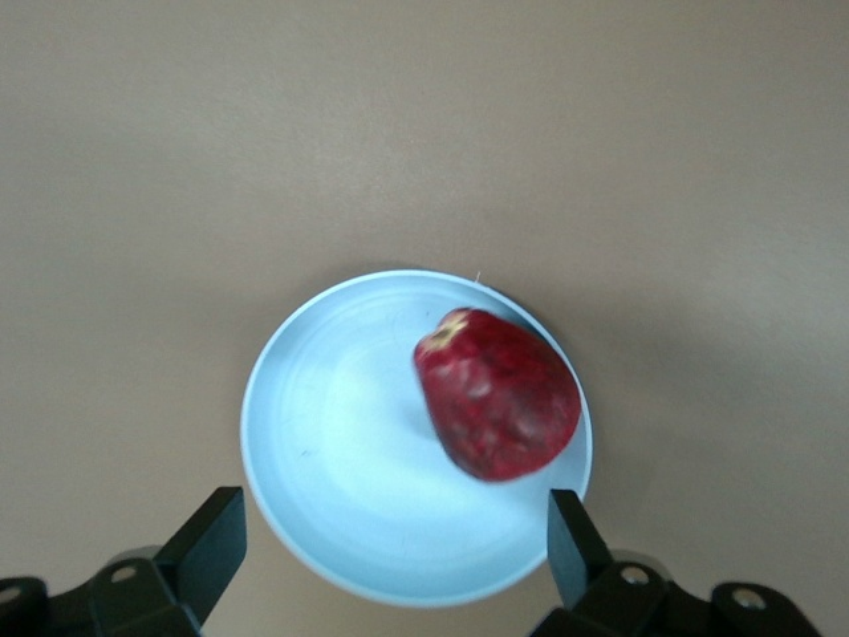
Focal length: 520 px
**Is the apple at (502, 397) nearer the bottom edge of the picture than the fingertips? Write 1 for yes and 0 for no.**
0

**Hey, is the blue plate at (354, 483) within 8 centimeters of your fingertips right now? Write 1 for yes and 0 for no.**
0

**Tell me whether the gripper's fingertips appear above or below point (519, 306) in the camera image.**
Below

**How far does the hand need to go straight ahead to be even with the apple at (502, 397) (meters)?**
About 0.05 meters

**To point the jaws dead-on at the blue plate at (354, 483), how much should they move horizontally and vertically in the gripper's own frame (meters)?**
Left by 0.04 meters, down by 0.05 meters

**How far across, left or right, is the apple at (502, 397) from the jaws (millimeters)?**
Right by 41 millimeters

